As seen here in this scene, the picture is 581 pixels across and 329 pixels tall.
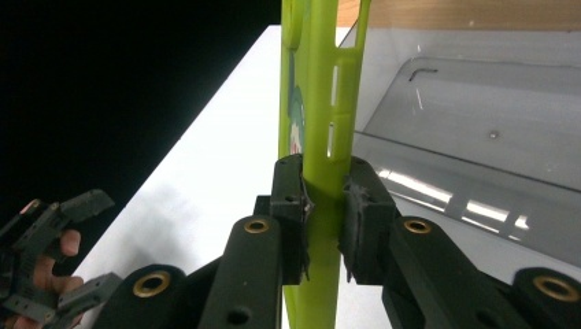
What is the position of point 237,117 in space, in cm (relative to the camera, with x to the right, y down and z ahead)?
(-7.4, -6.6, 42.2)

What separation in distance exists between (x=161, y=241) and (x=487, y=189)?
13.64 inches

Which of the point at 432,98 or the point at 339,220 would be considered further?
the point at 432,98

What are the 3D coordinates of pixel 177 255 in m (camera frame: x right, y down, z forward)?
(-0.129, 0.105, 0.340)

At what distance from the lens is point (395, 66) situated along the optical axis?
1.105 feet

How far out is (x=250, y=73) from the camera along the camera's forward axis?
467mm

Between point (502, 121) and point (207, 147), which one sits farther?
point (207, 147)

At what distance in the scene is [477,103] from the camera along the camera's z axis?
270mm

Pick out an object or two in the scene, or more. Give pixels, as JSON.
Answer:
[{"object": "clear box", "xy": [478, 136]}, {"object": "thin green case", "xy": [321, 103]}]

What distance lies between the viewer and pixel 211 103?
474 millimetres

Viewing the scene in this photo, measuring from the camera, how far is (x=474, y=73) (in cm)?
28.7

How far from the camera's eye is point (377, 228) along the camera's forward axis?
74 mm

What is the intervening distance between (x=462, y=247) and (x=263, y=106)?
289 millimetres

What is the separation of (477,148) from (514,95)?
62 mm

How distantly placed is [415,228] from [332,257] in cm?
2.6

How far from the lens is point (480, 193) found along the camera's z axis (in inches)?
9.12

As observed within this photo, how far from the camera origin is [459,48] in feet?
1.018

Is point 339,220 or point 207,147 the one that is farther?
point 207,147
